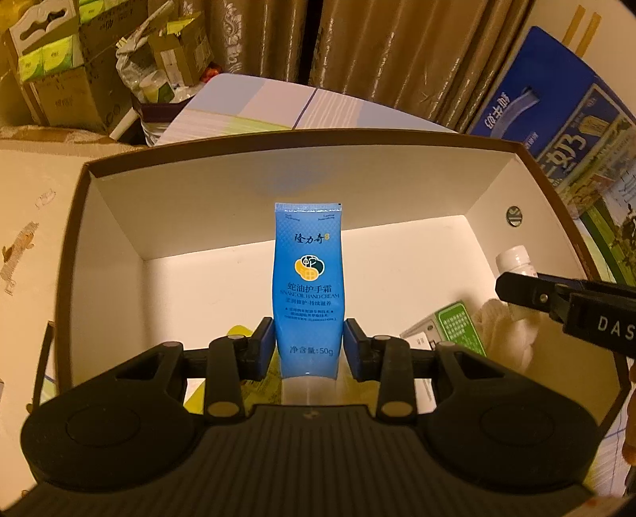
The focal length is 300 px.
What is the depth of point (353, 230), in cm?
27.5
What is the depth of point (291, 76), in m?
1.19
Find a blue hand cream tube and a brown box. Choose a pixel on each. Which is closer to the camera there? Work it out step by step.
Blue hand cream tube: at (308, 286), depth ≈ 16.5 cm
Brown box: at (184, 56), depth ≈ 63.0 cm
Comparison: 16.5 < 63.0
Closer: blue hand cream tube
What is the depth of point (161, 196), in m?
0.17
